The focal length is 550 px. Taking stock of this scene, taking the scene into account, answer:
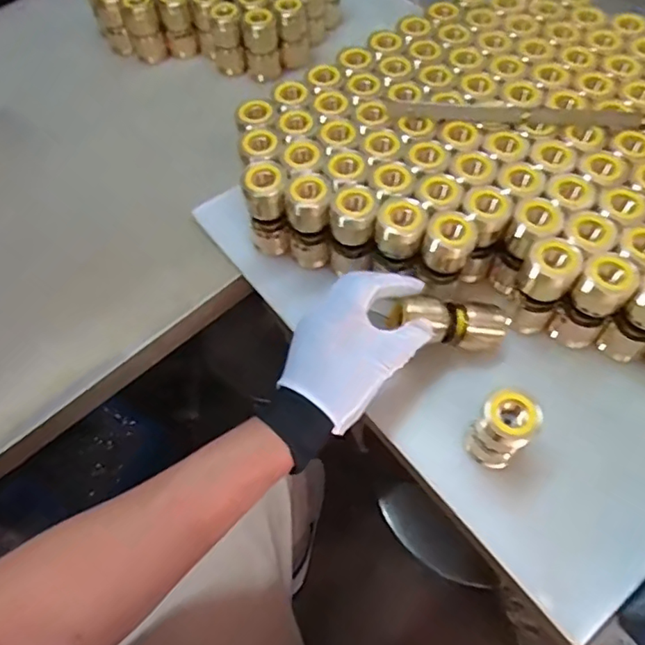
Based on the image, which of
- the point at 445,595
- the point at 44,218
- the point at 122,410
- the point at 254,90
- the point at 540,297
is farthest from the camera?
the point at 122,410

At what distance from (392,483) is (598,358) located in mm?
718

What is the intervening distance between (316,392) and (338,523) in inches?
31.49

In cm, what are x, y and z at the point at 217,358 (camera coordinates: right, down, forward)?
(-23.0, 8.0, 120.5)

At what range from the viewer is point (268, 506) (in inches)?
23.66

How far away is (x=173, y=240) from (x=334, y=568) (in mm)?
748

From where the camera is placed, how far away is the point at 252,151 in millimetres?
493

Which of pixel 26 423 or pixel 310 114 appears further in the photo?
pixel 310 114

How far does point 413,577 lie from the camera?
1080 millimetres

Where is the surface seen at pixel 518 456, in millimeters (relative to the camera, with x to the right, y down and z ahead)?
(160, 110, 450)

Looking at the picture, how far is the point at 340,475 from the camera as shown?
44.59 inches

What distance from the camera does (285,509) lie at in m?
0.612

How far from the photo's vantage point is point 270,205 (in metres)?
0.494

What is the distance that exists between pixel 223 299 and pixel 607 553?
0.391 meters

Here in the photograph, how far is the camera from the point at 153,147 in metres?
0.693

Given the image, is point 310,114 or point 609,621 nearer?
point 609,621

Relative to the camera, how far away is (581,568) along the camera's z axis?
403 millimetres

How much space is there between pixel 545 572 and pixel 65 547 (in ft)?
1.098

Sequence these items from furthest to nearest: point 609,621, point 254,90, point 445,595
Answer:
point 445,595, point 254,90, point 609,621

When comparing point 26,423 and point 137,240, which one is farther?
point 137,240

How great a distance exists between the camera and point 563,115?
1.677ft

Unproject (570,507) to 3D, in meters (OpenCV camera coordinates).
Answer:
(0.192, 0.143, 0.426)

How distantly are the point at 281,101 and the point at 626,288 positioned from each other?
1.163ft
